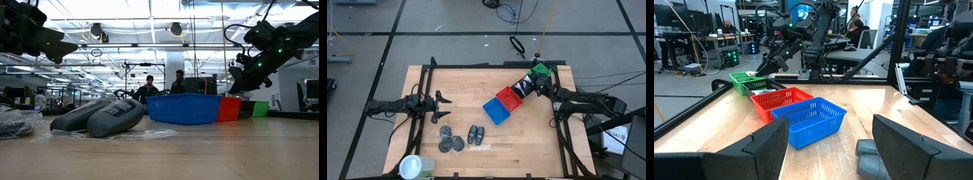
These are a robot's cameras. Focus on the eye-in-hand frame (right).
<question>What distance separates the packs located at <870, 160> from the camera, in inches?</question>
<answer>10.3in</answer>
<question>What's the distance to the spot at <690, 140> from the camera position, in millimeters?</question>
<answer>356mm</answer>
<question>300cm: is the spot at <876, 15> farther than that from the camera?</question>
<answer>yes</answer>
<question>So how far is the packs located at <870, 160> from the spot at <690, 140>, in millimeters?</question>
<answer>378mm</answer>
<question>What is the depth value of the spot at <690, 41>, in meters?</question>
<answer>3.396m</answer>
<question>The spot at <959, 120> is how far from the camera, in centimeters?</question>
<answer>77.1cm</answer>
